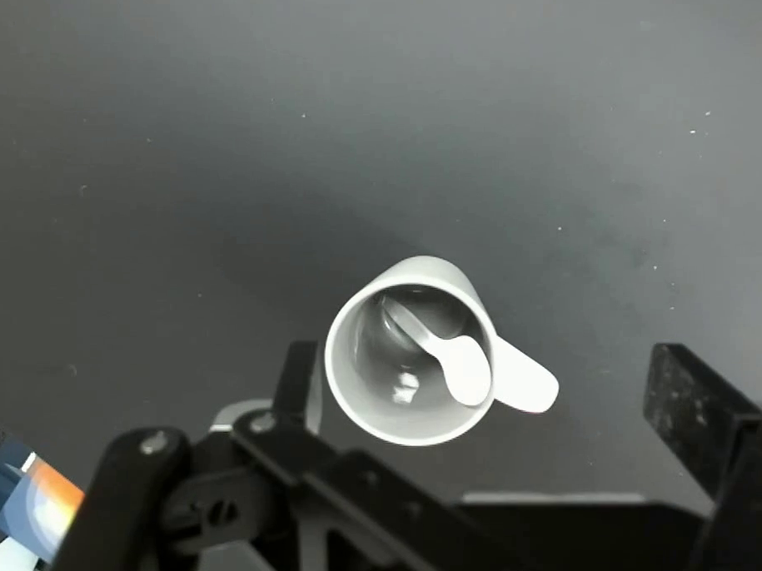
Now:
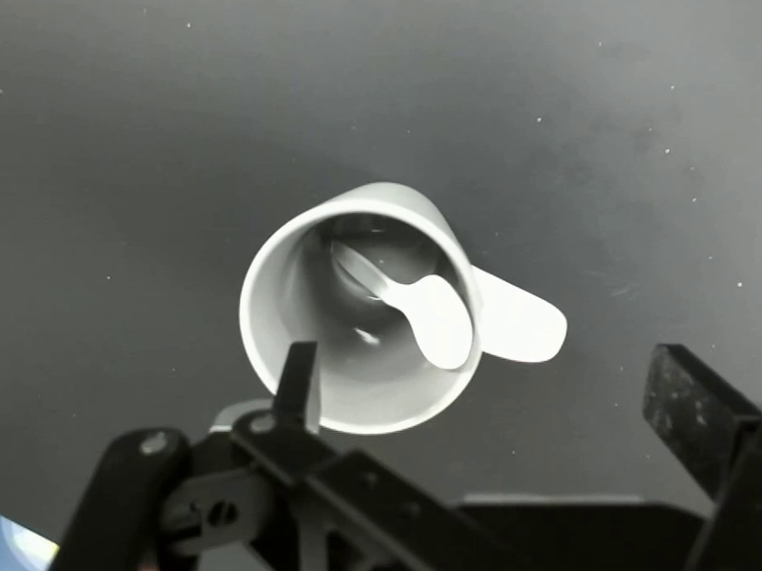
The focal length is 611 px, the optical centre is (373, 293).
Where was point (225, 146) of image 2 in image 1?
[313, 209]
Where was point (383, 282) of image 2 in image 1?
[426, 335]
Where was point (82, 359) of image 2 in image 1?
[163, 356]
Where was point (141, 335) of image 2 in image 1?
[215, 345]
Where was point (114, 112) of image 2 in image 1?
[232, 170]
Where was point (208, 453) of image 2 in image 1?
on the gripper
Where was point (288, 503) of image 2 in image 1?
on the gripper
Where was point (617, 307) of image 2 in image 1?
[601, 383]
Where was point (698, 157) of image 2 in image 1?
[678, 276]
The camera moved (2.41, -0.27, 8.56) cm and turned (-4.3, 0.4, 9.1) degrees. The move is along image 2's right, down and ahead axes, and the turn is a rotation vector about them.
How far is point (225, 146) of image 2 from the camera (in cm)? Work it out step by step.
Match in image 1: (313, 209)
Lens distortion: small
With the camera's turn undone = (313, 209) rotated by (4.3, -0.4, -9.1) degrees = (292, 173)
Shift in x = 292 − 225 = 67 px
Pixels from centre = 292 − 373 = -81 px
Depth = (focal length × move right − pixels from centre × move ahead) / shift = (611 × 2.41 − (-81) × 8.56) / 67 = (1472.51 − (-693.36)) / 67 = 2165.87 / 67 = 32.3 cm
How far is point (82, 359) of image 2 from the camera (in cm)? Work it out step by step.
Match in image 1: (163, 356)
Lens distortion: small
With the camera's turn undone = (163, 356) rotated by (4.3, -0.4, -9.1) degrees = (169, 343)
Shift in x = 169 − 82 = 87 px
Pixels from centre = 169 − 373 = -204 px
Depth = (focal length × move right − pixels from centre × move ahead) / shift = (611 × 2.41 − (-204) × 8.56) / 87 = (1472.51 − (-1746.24)) / 87 = 3218.75 / 87 = 37.0 cm
